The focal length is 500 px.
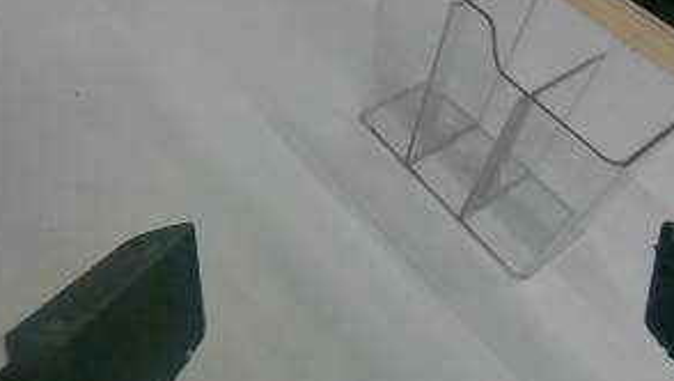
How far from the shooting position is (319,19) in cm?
32.8

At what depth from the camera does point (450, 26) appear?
0.189m

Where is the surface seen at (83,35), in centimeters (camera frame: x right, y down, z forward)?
(-14.3, -8.8, 29.8)

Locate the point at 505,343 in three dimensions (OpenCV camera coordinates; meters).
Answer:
(0.073, 0.066, 0.207)

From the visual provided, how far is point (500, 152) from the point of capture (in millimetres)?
196

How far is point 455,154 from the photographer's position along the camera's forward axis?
0.726ft

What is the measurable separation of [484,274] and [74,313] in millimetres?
192

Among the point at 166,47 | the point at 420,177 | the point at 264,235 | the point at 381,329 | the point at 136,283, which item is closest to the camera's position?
the point at 136,283

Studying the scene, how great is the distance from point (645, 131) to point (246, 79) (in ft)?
0.803

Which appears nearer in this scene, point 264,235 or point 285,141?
point 264,235

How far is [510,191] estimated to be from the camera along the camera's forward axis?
0.201m

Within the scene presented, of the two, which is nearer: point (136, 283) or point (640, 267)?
point (136, 283)

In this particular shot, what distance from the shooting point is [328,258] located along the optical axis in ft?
0.738

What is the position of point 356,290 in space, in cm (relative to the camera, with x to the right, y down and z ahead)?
(0.9, 4.4, 21.7)

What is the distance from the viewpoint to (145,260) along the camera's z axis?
7.9 cm

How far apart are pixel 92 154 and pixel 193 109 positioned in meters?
0.054

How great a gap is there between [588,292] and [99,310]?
8.62 inches

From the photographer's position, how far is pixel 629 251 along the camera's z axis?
0.240m

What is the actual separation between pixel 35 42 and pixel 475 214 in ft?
0.840

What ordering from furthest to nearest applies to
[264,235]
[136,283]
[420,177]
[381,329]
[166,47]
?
[166,47] → [420,177] → [264,235] → [381,329] → [136,283]

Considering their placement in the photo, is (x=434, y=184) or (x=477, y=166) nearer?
(x=477, y=166)

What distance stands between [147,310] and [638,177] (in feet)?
0.911

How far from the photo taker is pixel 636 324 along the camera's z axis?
0.216 metres
